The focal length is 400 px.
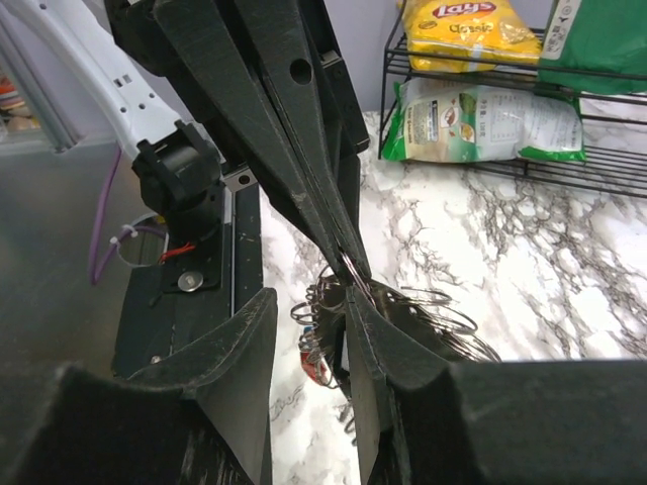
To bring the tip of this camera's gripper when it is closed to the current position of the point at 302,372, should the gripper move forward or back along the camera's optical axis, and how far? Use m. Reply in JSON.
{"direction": "forward", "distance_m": 0.250}

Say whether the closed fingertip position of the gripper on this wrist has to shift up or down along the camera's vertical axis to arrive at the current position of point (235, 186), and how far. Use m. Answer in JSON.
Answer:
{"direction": "up", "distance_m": 0.051}

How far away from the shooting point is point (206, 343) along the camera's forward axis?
9.3 cm

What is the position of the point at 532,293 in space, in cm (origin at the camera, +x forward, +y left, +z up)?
(44.7, -23.4, -5.5)

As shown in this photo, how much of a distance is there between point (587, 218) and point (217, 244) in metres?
0.487

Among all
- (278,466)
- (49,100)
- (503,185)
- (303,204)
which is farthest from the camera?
(49,100)

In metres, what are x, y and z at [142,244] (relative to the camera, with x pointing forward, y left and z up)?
(0.529, 0.246, 0.001)

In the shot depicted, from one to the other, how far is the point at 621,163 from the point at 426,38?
13.98 inches

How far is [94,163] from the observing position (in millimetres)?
652

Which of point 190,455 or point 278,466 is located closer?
point 190,455

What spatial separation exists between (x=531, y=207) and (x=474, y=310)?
0.197m

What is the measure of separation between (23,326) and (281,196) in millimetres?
438

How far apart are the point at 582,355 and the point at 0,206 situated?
0.794 metres

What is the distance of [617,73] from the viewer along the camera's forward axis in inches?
16.98

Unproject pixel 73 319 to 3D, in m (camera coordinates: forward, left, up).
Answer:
(0.452, 0.291, -0.086)

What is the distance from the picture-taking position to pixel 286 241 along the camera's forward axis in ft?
1.702

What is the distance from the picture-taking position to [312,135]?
149 mm

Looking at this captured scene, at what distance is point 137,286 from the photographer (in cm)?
47.8

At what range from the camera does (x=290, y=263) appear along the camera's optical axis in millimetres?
495

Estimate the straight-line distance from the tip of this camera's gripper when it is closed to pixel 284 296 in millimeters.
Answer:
319

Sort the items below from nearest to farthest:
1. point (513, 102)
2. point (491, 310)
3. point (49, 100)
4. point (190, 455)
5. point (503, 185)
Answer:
point (190, 455) → point (491, 310) → point (513, 102) → point (503, 185) → point (49, 100)

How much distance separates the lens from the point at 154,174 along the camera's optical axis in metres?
0.413

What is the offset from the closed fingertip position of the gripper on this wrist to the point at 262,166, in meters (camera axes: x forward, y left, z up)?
(0.018, 0.021, 0.053)

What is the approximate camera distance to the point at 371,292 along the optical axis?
0.150 meters

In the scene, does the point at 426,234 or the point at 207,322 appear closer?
the point at 207,322

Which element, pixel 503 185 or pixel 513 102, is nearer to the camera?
pixel 513 102

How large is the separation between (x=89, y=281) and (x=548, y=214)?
598 mm
